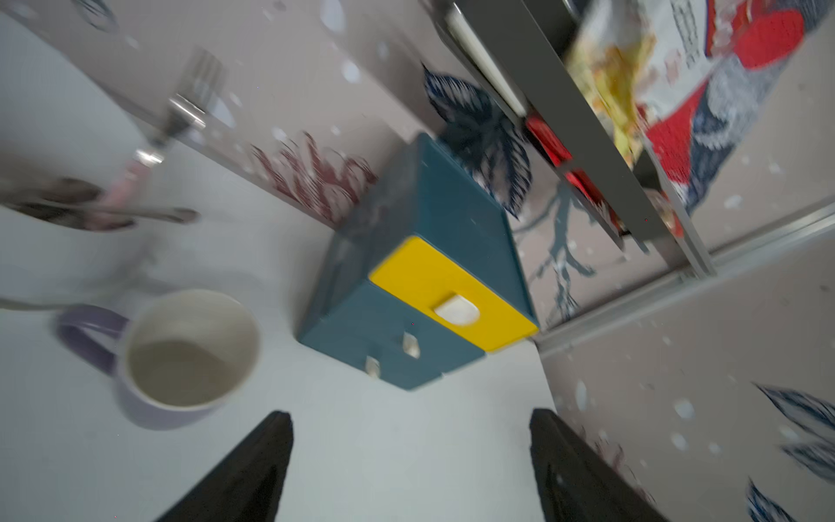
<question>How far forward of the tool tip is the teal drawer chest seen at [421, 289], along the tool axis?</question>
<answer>It's 17.7 centimeters.</answer>
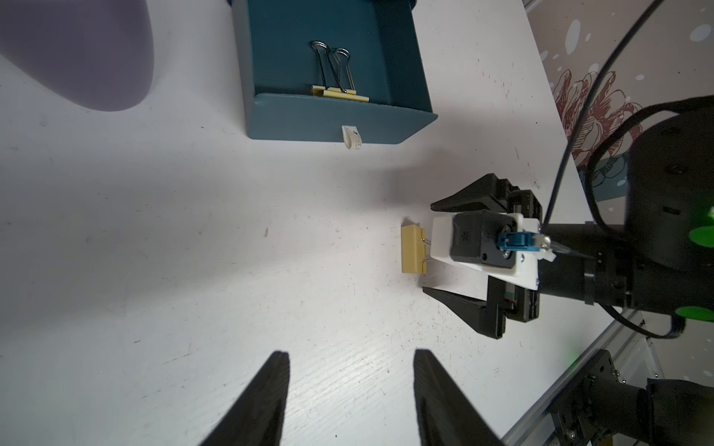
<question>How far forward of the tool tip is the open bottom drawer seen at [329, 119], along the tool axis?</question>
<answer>It's 17.8 centimeters.</answer>
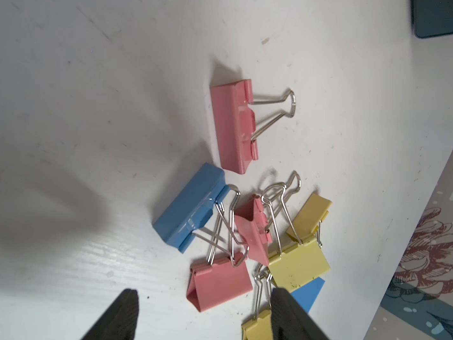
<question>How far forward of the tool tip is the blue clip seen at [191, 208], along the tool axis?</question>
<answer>It's 4.2 centimeters.</answer>
